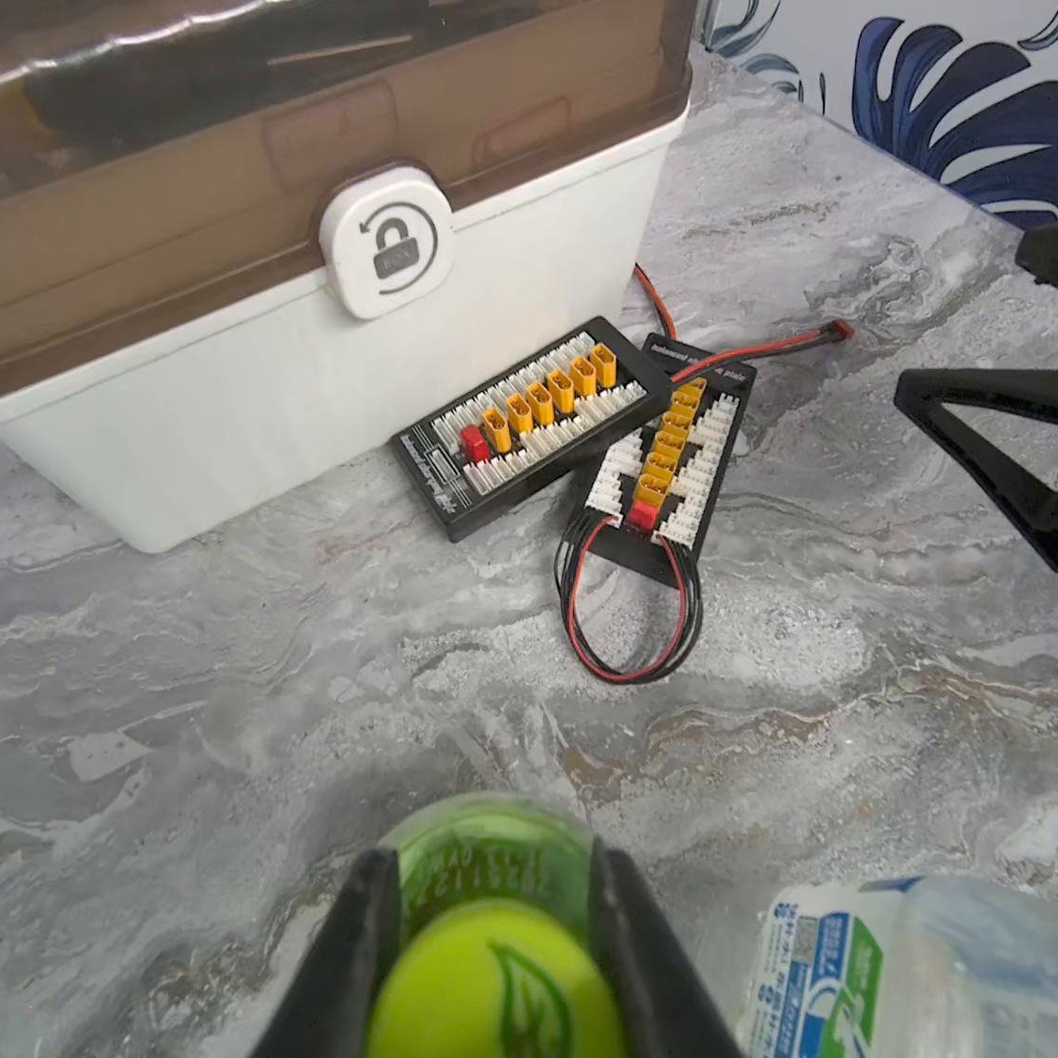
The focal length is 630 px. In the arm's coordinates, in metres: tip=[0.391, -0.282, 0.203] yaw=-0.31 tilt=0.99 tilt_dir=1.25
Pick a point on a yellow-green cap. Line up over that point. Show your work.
Yellow-green cap: pixel (493, 1014)
Spot straight below the gripper: (496, 909)
Offset right in the image ~ -0.001 m
Offset up in the image ~ -0.012 m
Image right, in the arm's axes = (cos(yaw), sin(yaw)) = (cos(-0.31), sin(-0.31)) = (0.952, -0.305)
Image up, in the arm's axes = (-sin(yaw), cos(yaw)) = (0.305, 0.952)
Move = offset right * image right + offset up * image up = -0.001 * (0.952, -0.305) + (-0.012) * (0.305, 0.952) = (-0.005, -0.011) m
Target = tip + move = (0.391, -0.282) + (-0.005, -0.011) = (0.386, -0.293) m
Distance to move = sqrt((-0.005)**2 + (-0.011)**2) = 0.012 m
Lined up to begin with (within 0.02 m)? 0.012 < 0.02, so yes
